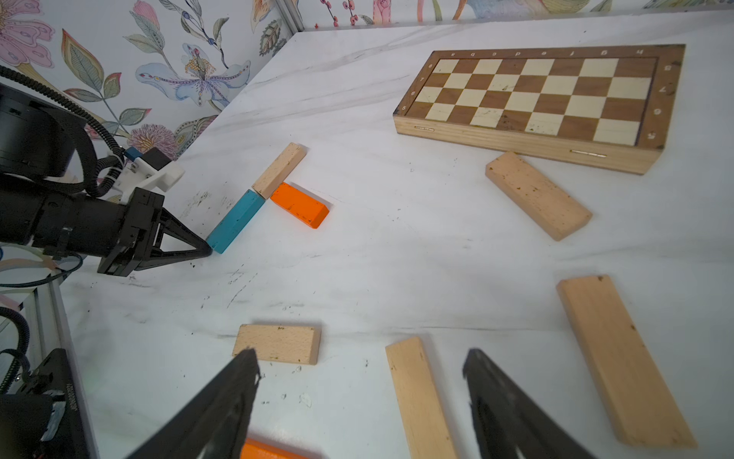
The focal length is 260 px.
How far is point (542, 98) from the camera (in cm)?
25.7
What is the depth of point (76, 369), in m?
0.340
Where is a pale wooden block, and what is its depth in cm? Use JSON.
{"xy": [648, 423], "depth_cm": 14.4}
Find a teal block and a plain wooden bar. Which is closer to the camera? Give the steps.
Teal block: pixel (250, 201), depth ≈ 36.2 cm
Plain wooden bar: pixel (421, 413), depth ≈ 18.0 cm
Comparison: 18.0 < 36.2
Closer: plain wooden bar
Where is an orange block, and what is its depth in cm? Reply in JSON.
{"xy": [309, 211], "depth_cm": 31.4}
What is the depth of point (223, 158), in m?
0.475
